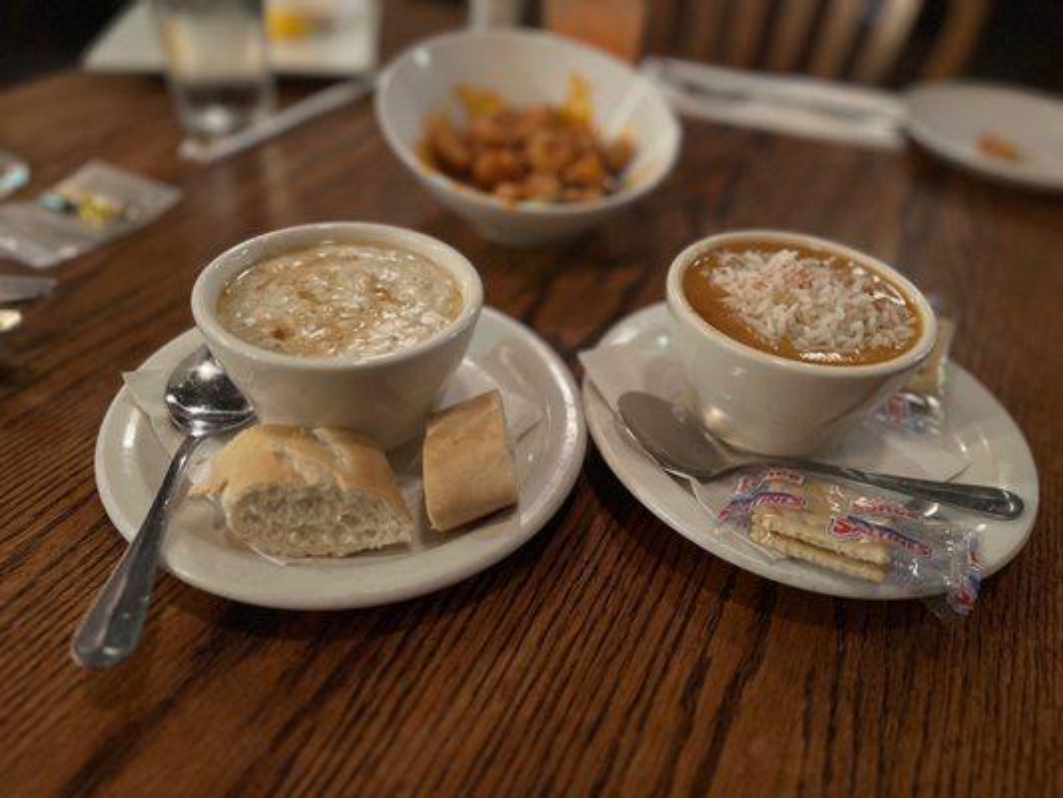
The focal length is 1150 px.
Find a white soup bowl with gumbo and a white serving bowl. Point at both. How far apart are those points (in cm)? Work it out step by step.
White soup bowl with gumbo: at (790, 336), depth ≈ 40.7 cm
White serving bowl: at (527, 86), depth ≈ 67.1 cm
Offset across the image ≈ 18.5 cm
Depth offset = 67.1 − 40.7 = 26.4 cm
Straight-line distance = √(offset across the image² + depth offset²) = √(18.5² + 26.4²) = 32.2 cm
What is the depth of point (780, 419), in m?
0.408
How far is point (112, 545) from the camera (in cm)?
38.5
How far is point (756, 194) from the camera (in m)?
0.669
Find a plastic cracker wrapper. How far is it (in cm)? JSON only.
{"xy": [856, 533], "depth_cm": 38.1}
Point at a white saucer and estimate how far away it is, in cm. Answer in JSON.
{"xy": [359, 571], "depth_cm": 36.2}
